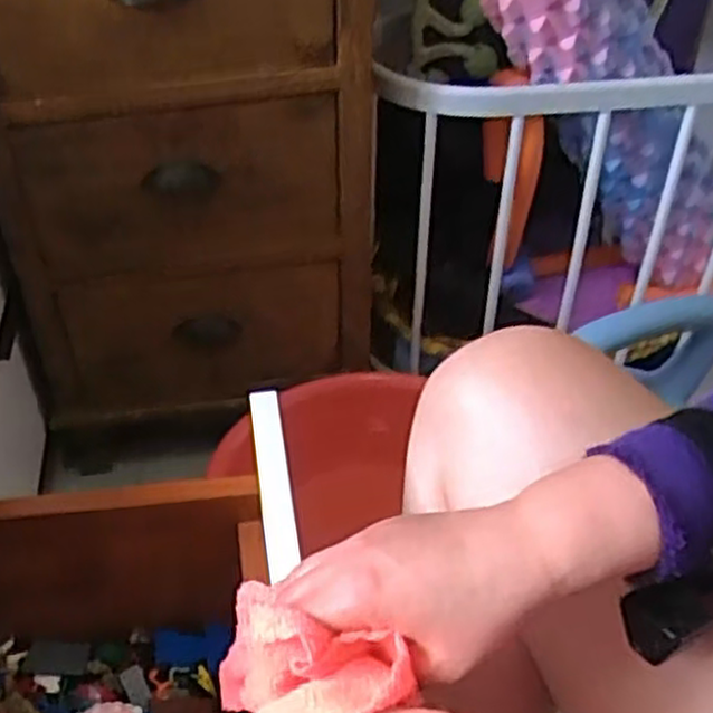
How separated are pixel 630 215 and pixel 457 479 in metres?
0.581

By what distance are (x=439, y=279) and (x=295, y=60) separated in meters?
0.351

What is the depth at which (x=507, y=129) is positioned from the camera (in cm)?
88.7

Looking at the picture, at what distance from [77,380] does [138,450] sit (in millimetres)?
127

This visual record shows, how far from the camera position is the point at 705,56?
1074 mm

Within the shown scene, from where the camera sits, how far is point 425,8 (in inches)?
37.17

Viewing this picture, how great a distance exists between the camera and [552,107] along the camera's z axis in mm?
865

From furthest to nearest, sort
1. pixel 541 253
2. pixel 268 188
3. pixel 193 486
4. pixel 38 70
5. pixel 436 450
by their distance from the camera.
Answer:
pixel 541 253
pixel 268 188
pixel 38 70
pixel 193 486
pixel 436 450

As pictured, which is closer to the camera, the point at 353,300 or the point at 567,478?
the point at 567,478

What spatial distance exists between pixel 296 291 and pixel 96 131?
0.278 m

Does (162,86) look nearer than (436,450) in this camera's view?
No

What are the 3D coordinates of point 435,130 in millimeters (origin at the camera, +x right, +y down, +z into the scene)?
(73, -220, 884)

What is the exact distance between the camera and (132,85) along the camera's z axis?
776 mm

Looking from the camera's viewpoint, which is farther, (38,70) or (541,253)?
(541,253)

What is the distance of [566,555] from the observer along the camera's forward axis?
383 mm

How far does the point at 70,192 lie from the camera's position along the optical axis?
85.0 centimetres

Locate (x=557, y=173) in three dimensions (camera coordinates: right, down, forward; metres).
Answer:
(0.225, -0.207, 1.049)

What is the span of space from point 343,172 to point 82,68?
0.272 metres

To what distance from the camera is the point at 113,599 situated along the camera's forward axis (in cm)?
66.7

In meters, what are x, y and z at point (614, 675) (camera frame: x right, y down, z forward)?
(0.138, 0.173, 0.481)

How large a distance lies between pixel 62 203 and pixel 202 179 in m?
0.145

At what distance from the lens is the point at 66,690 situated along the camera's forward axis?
2.076 feet

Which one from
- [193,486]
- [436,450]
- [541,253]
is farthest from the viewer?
[541,253]
